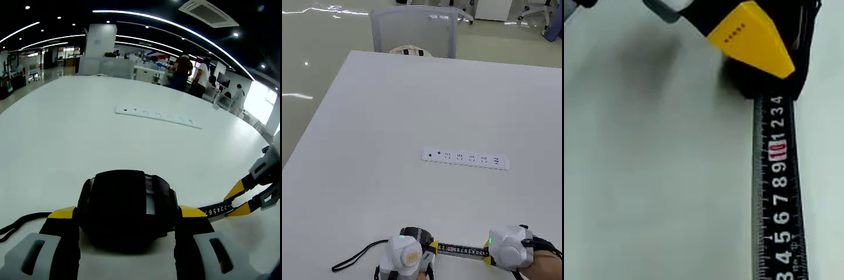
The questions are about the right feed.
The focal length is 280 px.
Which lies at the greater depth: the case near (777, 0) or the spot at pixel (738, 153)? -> spot at pixel (738, 153)
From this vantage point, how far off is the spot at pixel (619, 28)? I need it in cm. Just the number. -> 29.2
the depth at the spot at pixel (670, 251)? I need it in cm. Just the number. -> 14.3
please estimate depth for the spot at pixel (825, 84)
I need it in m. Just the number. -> 0.191
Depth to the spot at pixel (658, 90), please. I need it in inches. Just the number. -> 8.4
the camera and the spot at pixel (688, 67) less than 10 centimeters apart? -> no
